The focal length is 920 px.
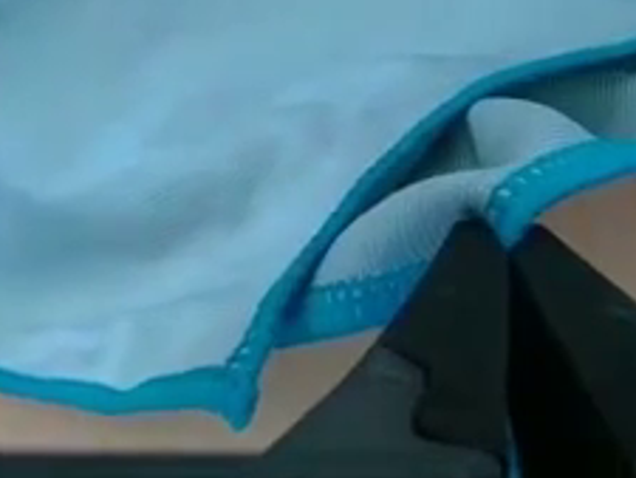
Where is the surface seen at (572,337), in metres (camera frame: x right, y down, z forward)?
(0.021, 0.008, 0.077)

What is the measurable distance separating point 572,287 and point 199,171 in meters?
0.158

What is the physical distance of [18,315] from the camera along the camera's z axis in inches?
9.50

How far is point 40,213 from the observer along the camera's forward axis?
0.794 ft

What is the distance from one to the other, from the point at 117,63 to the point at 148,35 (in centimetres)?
1.1

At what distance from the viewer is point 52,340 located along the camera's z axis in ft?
0.775

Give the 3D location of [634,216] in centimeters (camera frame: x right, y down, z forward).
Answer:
(8.1, -0.6, 22.8)

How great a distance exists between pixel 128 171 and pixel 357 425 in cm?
18.5

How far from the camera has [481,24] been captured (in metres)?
0.235

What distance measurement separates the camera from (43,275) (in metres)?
0.242

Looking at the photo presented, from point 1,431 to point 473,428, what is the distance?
8.24 inches

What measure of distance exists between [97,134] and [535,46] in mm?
117

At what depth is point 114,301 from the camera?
23.6 centimetres

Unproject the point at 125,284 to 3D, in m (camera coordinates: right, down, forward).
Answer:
(-0.047, 0.011, 0.236)

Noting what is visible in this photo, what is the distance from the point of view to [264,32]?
0.815 ft

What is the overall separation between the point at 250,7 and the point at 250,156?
4.7 centimetres

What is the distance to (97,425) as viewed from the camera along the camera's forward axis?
0.804 feet

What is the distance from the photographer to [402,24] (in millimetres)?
241
